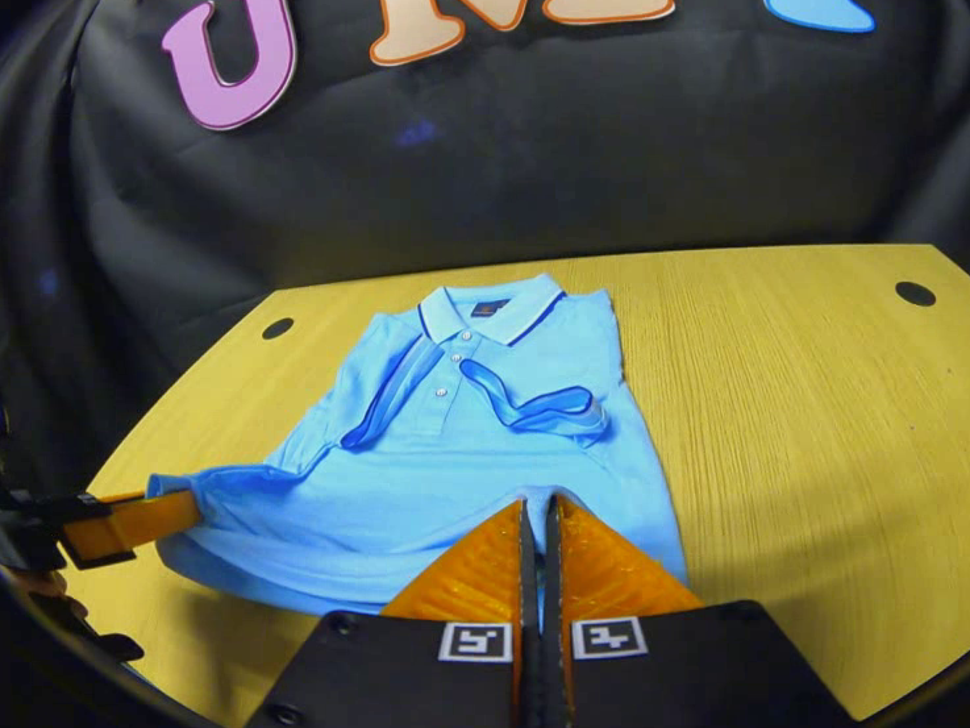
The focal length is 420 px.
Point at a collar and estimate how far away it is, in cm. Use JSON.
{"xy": [533, 292], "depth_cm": 47.2}
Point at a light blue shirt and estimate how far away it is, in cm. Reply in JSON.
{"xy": [475, 415], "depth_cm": 33.1}
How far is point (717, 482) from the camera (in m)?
0.24
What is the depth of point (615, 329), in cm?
38.7
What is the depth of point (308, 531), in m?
0.24
